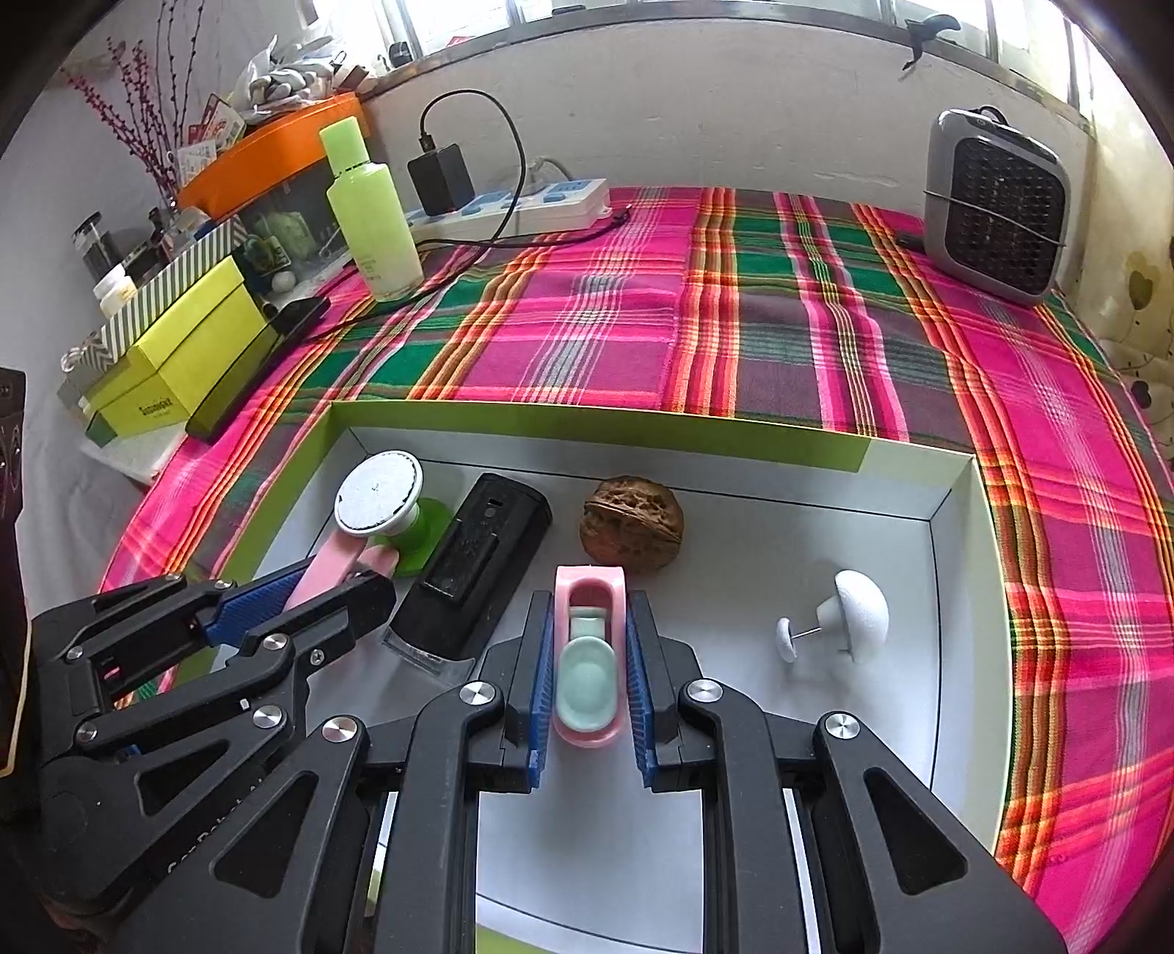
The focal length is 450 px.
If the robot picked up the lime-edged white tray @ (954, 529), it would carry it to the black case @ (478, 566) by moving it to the left in the frame.
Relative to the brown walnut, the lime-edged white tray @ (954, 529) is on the right in the image.
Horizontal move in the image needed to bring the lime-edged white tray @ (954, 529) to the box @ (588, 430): left.
